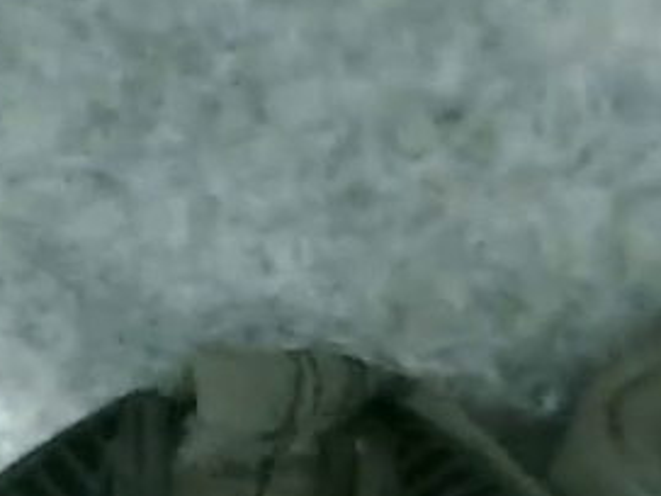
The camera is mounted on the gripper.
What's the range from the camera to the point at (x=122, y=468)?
0.119 m
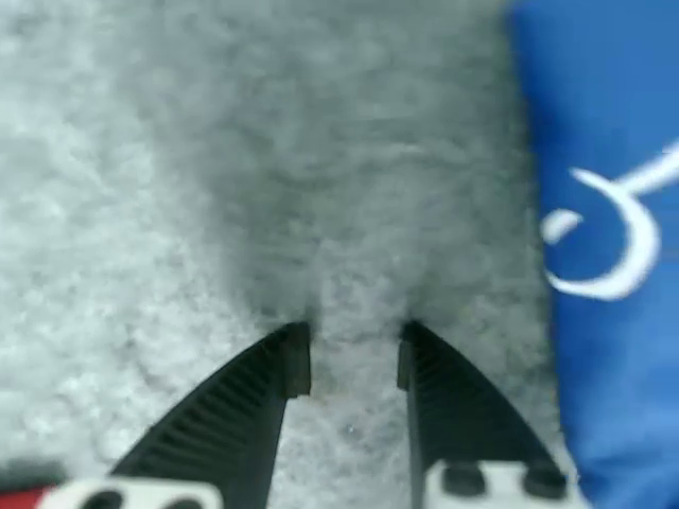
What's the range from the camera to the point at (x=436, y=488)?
0.072 m
